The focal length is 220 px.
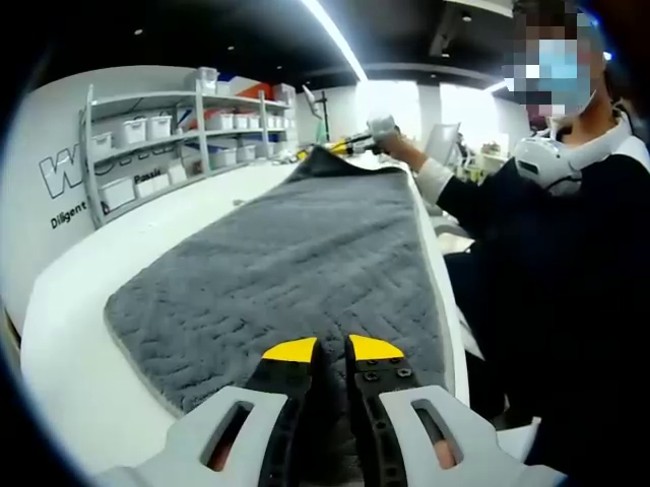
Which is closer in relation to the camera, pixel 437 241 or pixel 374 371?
pixel 374 371

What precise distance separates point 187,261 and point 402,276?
0.793 ft

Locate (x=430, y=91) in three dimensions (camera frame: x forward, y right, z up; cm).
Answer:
(400.4, 255.5, 382.1)

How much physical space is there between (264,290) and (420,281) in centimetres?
13.0

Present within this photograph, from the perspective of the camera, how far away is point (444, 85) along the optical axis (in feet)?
12.28

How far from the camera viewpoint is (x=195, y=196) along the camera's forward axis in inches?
26.17

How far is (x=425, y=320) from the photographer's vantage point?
0.13 m

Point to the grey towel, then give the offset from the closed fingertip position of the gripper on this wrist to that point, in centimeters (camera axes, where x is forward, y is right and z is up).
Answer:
(305,253), offset (9.3, -2.2, 4.0)

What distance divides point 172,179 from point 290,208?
8.610 feet

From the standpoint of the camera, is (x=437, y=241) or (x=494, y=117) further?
(x=494, y=117)

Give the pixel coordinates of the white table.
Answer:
[71,305]

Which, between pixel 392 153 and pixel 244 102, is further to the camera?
pixel 244 102

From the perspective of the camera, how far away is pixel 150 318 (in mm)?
134

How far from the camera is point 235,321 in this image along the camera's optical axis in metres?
0.14

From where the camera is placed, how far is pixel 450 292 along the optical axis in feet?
0.49

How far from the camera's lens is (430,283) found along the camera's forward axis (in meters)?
0.16

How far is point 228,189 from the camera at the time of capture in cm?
65.8

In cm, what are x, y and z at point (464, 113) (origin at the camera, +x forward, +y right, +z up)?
(381.6, 335.5, 321.2)

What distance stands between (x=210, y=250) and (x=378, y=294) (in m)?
0.21
